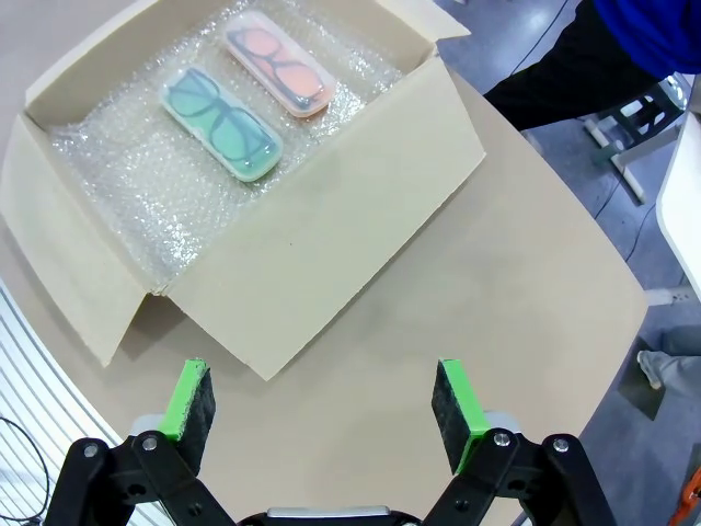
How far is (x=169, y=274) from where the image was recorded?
0.35 metres

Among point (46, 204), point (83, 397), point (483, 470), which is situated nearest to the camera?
point (483, 470)

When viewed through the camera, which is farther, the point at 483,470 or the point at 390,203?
the point at 390,203

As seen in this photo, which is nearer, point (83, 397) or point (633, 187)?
point (83, 397)

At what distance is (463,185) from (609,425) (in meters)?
1.61

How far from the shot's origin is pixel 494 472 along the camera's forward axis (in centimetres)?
8.4

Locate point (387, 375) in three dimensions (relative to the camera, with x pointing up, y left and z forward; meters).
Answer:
(-0.108, -0.038, 0.403)

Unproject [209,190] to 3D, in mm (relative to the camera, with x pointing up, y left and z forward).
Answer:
(84, 146, 388)

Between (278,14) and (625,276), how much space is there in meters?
0.60

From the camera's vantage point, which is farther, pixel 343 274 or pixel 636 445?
pixel 636 445

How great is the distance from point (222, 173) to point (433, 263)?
246 mm

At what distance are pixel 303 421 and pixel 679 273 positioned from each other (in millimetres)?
2199

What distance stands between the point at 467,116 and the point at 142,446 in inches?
16.30

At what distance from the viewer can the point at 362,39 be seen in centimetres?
41.7

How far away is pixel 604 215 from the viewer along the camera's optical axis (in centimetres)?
155.0

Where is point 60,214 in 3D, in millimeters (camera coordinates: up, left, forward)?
(50, 253, 278)

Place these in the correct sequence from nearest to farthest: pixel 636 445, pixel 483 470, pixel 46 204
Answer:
pixel 483 470 → pixel 46 204 → pixel 636 445

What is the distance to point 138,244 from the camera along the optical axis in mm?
338

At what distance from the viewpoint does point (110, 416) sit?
0.35 meters

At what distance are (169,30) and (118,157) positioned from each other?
0.523 ft

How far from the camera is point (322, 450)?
0.38 meters

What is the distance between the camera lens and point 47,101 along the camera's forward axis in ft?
0.96

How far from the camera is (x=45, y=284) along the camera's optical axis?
0.32 meters
